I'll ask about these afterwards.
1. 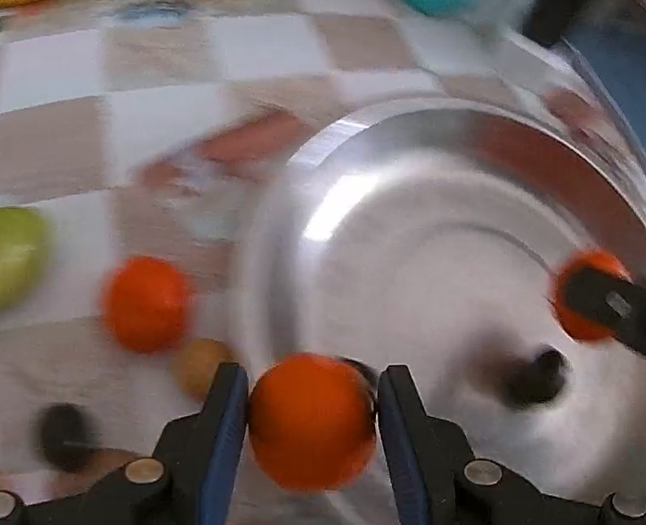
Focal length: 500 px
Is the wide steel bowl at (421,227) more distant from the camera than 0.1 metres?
yes

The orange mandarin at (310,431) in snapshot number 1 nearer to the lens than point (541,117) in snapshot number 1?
yes

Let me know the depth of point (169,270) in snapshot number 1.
From where the picture was taken, point (169,270) in snapshot number 1 is about 0.180 metres away.

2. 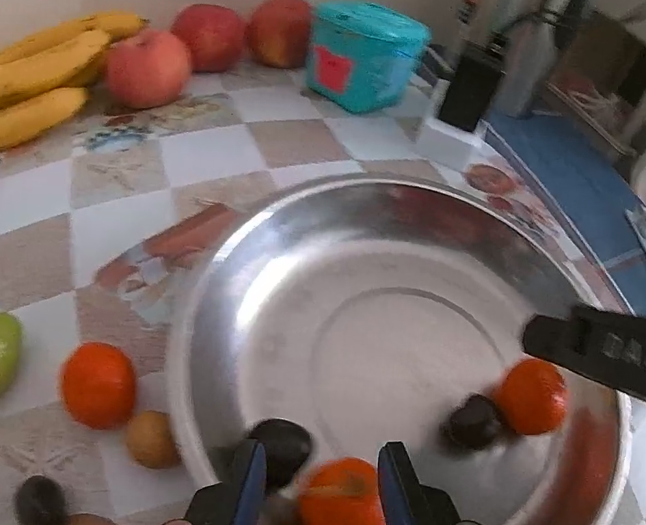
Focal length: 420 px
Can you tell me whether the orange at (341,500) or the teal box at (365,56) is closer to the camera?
Weighing the orange at (341,500) against the teal box at (365,56) for camera distance, the nearer is the orange.

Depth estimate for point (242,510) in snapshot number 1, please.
In camera coordinates, point (242,510) in snapshot number 1 has a depth of 0.171 metres.

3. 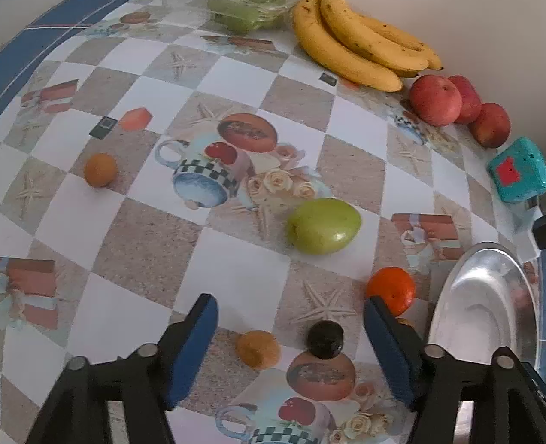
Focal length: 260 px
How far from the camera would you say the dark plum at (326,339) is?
In camera coordinates, the dark plum at (326,339) has a depth of 0.152 metres.

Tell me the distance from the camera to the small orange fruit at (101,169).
The small orange fruit at (101,169) is at a depth of 0.161 metres.

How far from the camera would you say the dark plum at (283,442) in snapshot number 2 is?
Measured from the camera, the dark plum at (283,442) in snapshot number 2 is 0.154 metres away.

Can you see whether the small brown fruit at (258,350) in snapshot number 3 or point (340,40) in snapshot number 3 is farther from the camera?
Of the pair the small brown fruit at (258,350) in snapshot number 3 and point (340,40) in snapshot number 3, the one farther out is point (340,40) in snapshot number 3.

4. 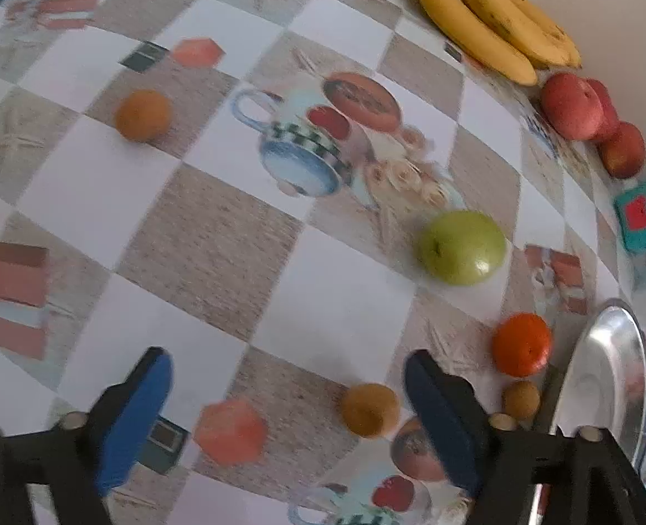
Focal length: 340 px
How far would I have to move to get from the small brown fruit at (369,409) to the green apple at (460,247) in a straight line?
Taking depth into account, the small brown fruit at (369,409) and the green apple at (460,247) are 0.082 metres apart.

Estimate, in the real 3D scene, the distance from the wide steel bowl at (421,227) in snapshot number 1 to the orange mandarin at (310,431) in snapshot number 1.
The wide steel bowl at (421,227) in snapshot number 1 and the orange mandarin at (310,431) in snapshot number 1 sit about 0.161 metres from each other.

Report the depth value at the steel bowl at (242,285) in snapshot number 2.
The z-distance from the camera to the steel bowl at (242,285) in snapshot number 2 is 0.205 metres.

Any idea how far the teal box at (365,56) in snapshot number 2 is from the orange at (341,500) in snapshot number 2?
Between the teal box at (365,56) in snapshot number 2 and the orange at (341,500) in snapshot number 2, the distance is 0.311 metres.

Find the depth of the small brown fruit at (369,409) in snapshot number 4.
The range from the camera to the small brown fruit at (369,409) in snapshot number 4 is 0.130 metres.

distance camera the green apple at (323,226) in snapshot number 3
The green apple at (323,226) in snapshot number 3 appears at a camera distance of 0.166 metres.

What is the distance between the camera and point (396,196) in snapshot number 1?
The distance from the camera to point (396,196) in snapshot number 1 is 0.250 metres.

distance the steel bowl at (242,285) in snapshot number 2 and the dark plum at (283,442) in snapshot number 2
The straight-line distance between the steel bowl at (242,285) in snapshot number 2 and the dark plum at (283,442) in snapshot number 2 is 0.082 metres.

